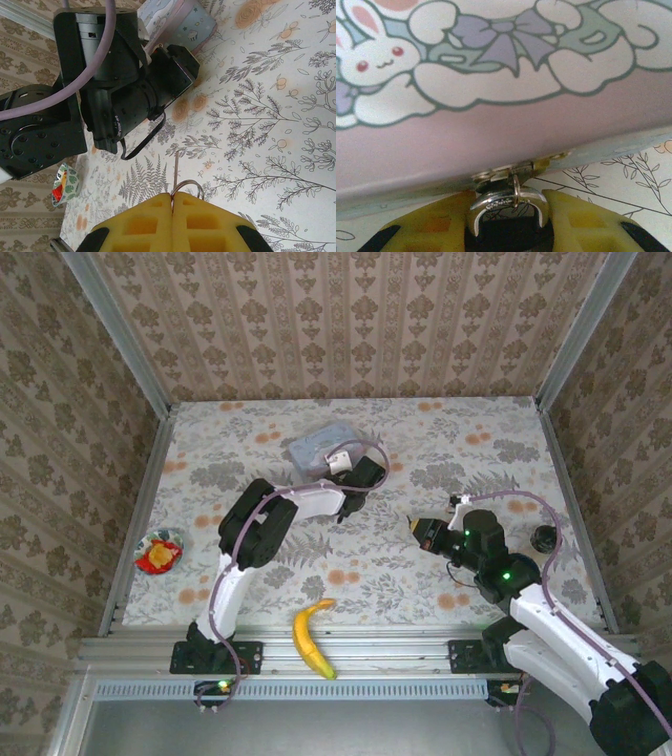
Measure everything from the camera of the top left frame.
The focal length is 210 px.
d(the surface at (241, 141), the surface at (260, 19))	6.5 in
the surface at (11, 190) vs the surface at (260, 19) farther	the surface at (11, 190)
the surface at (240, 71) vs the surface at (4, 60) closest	the surface at (240, 71)
